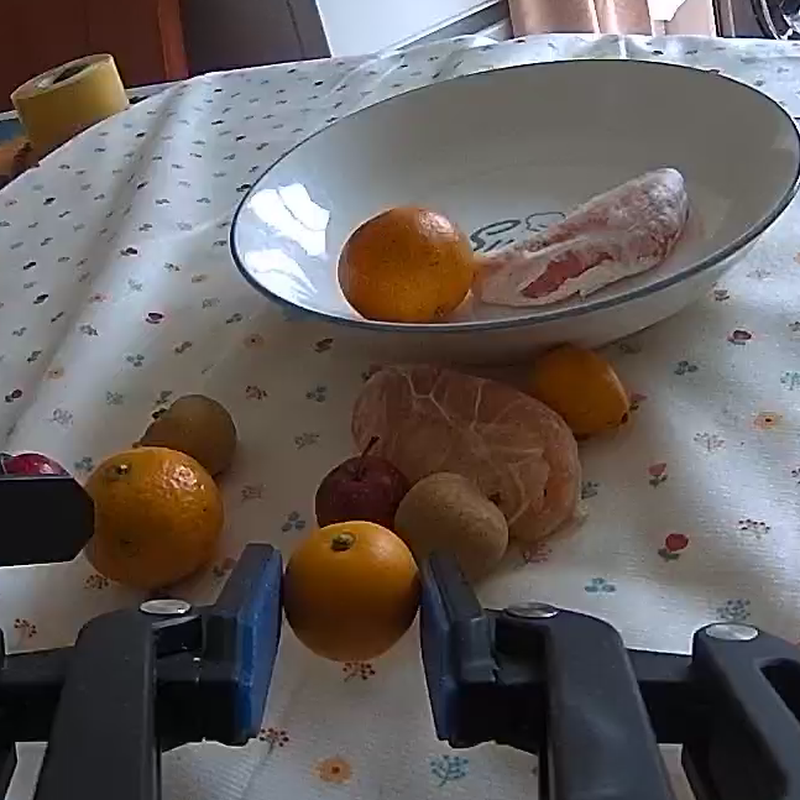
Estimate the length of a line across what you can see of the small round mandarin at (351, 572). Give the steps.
Physical size ≈ 2.1 cm
Endpoints: (351, 521), (351, 662)
Size in the image = 662 - 521 = 141 px
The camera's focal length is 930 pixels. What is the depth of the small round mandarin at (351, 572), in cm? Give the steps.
Distance from the camera = focal length × physical size / size in the image = 930 × 2.1 / 141 = 13.9 cm
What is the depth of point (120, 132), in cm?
58.5
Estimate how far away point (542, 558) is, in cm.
22.0
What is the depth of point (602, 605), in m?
0.20
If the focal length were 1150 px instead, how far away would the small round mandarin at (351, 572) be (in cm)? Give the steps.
Distance from the camera = focal length × physical size / size in the image = 1150 × 2.1 / 141 = 17.1 cm
